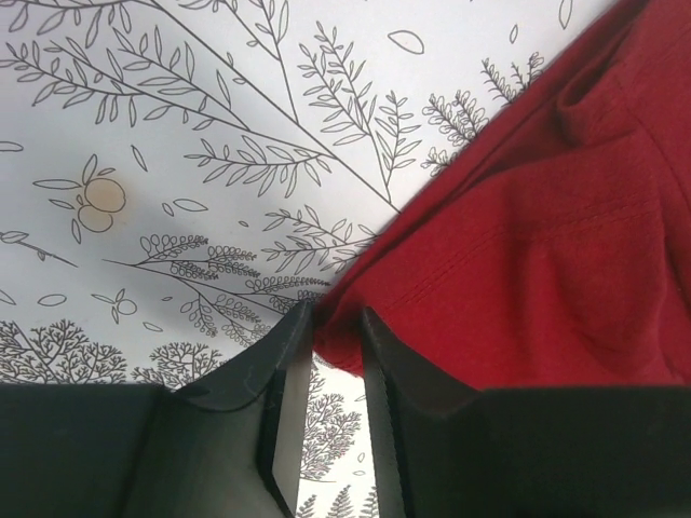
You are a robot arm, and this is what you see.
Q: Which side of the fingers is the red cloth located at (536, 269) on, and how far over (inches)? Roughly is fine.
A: right: 3 inches
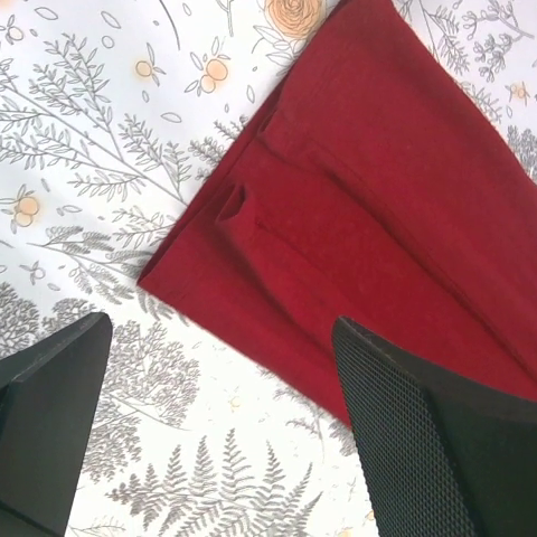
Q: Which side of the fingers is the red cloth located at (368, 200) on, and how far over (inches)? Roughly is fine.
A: right: 4 inches
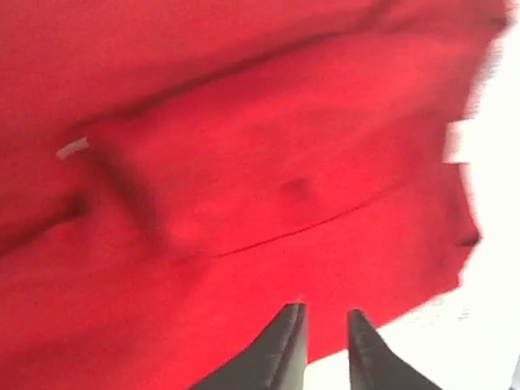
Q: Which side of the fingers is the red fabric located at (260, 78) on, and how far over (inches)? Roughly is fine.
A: left: 1 inch
